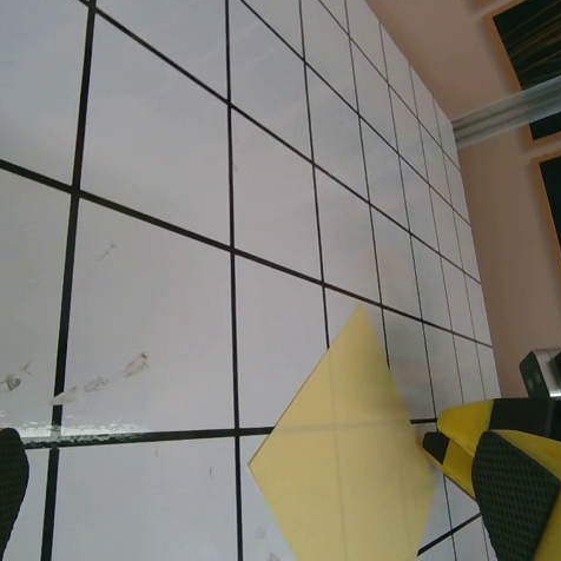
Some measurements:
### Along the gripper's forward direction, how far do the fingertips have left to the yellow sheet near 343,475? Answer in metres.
0.151 m

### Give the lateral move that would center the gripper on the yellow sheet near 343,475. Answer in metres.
right by 0.065 m

